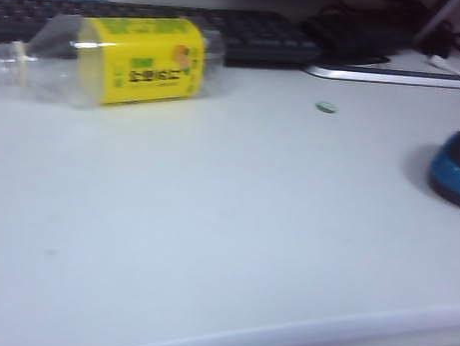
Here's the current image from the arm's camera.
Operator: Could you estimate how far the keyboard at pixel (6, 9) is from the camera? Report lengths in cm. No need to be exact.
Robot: 44 cm
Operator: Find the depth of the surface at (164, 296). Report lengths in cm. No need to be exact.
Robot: 21 cm
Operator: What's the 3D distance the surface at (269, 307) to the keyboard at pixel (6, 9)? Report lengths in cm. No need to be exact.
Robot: 40 cm
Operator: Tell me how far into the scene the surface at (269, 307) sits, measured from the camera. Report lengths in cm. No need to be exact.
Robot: 22 cm
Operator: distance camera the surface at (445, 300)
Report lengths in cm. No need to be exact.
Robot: 24 cm
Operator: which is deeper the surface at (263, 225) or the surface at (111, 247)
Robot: The surface at (263, 225)
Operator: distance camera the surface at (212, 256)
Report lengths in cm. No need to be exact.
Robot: 24 cm
